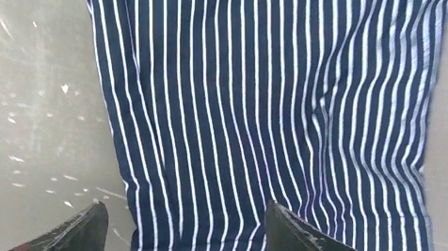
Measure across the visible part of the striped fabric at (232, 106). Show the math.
True size: about 16.3 cm
Endpoints: (107, 106), (428, 106)
Size in the image = 428 - 107 = 321 px
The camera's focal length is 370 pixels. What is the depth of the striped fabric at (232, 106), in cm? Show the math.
Depth = focal length * true size / size in the image = 370 * 16.3 / 321 = 18.8 cm
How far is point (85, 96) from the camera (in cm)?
17.4
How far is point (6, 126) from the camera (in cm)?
17.1
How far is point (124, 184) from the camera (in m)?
0.184
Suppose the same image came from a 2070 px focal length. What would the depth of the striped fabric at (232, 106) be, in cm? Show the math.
Depth = focal length * true size / size in the image = 2070 * 16.3 / 321 = 105.1 cm
